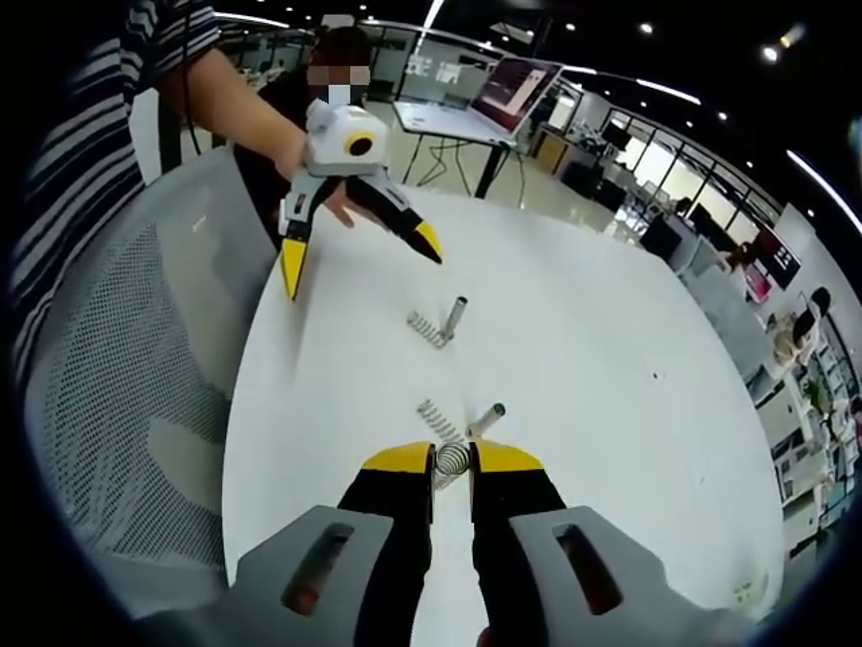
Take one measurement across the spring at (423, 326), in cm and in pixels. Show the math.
Actual span ~ 5.2 cm
Endpoints: (409, 315), (444, 344)
Span in pixels = sqrt((444 - 409)**2 + (344 - 315)**2) = 45 px
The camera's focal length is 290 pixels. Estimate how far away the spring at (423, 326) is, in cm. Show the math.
Depth = focal length * actual span / span in pixels = 290 * 5.2 / 45 = 33.5 cm
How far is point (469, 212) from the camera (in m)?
0.57
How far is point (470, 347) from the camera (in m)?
0.33
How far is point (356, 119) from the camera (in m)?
0.20
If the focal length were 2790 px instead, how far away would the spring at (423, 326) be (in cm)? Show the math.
Depth = focal length * actual span / span in pixels = 2790 * 5.2 / 45 = 322.4 cm
